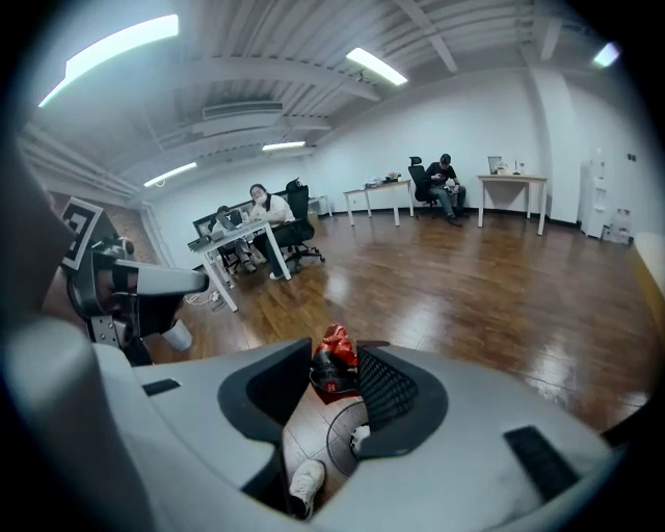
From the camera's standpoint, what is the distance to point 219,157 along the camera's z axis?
3107 millimetres

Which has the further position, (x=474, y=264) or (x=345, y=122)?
(x=345, y=122)

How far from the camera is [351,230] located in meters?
2.953

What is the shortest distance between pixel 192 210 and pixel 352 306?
4899mm

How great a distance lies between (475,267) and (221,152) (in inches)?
218.60

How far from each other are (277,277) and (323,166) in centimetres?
418.2

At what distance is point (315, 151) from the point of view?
437.4 cm

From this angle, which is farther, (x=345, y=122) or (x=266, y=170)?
(x=266, y=170)

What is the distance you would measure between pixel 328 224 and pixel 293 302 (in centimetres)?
290.2

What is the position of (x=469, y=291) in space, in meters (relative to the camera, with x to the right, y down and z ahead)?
(0.923, 0.186, 0.889)

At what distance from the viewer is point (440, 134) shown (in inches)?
79.72

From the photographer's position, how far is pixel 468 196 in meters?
2.251

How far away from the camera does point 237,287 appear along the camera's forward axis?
1.953 m

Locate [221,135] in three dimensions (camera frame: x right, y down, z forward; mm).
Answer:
(-2210, -2516, 2148)

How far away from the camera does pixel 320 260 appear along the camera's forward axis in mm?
2025

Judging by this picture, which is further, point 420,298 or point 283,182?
point 283,182

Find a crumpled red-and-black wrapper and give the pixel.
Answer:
[330, 352]

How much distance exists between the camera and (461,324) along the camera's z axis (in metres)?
0.711
